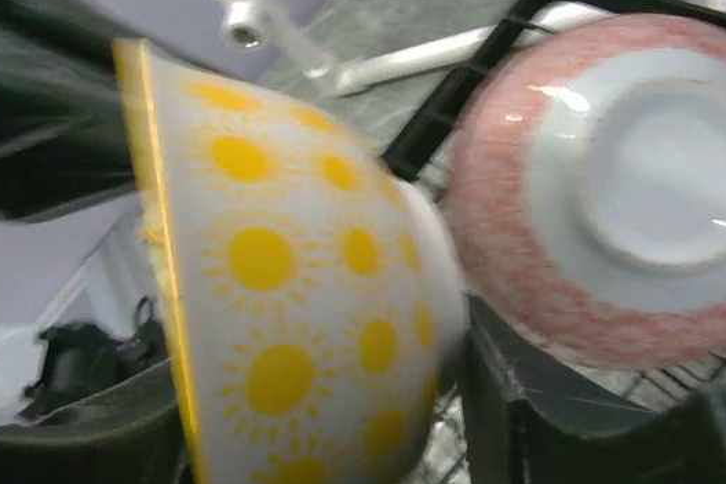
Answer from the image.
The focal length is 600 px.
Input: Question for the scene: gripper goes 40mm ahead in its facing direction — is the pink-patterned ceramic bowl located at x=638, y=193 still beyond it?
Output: No.
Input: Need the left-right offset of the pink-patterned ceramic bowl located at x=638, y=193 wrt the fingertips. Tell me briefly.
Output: It comes to 64mm to the right.
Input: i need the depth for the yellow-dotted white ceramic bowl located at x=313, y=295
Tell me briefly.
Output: 84mm.
